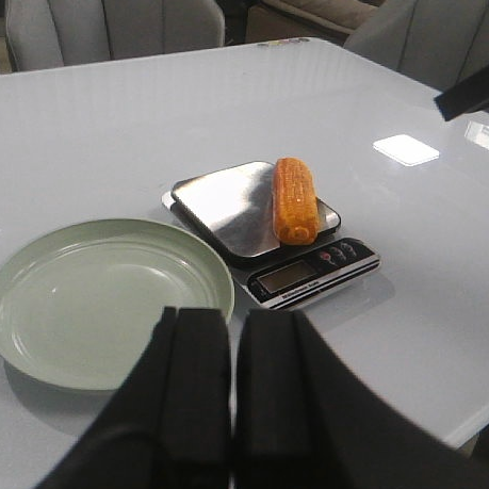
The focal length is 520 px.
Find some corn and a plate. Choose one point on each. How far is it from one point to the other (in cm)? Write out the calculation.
Corn: at (294, 199), depth: about 47.9 cm
Plate: at (75, 305), depth: about 44.1 cm
Difference in the image plane: about 21.0 cm
Depth difference = 47.9 - 44.1 = 3.8 cm
Straight-line distance = sqrt(difference in the image plane^2 + depth difference^2) = sqrt(21.0^2 + 3.8^2) = 21.3 cm
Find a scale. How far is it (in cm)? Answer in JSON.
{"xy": [224, 205], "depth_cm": 52.9}
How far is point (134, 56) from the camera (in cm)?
123.2
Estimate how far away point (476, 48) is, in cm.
106.9
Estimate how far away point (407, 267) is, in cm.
53.8
